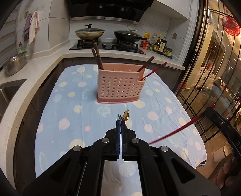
Guess how far the gold spoon @ (x=125, y=116) is from the lens. Use a full sentence. Answer: The camera is separated from the gold spoon @ (x=125, y=116) by 207 millimetres.
What's the range from the camera to the point at (x=110, y=125)? Use a full sentence. Answer: The distance from the camera to the point at (x=110, y=125) is 300 millimetres.
How far away from the viewer does the point at (x=65, y=58) sit? Use a full sentence. Answer: From the lens, the point at (x=65, y=58) is about 630 millimetres away.
quick q: the tablecloth @ (x=72, y=117) farther from cam than the point at (x=173, y=127)? Reply YES or NO. Answer: NO.
How far does the point at (x=168, y=44) lie from the point of view of this shot? Use a full sentence. Answer: In camera coordinates, the point at (x=168, y=44) has a depth of 1123 millimetres.
What is the distance between the camera and the pink perforated utensil holder @ (x=120, y=89)? Use a full sentence. Answer: The picture puts the pink perforated utensil holder @ (x=120, y=89) at a depth of 337 millimetres.
How far does the point at (x=186, y=132) lie from the point of view of this shot? Use a full sentence. Answer: The camera's distance to the point at (x=186, y=132) comes out to 319 millimetres.
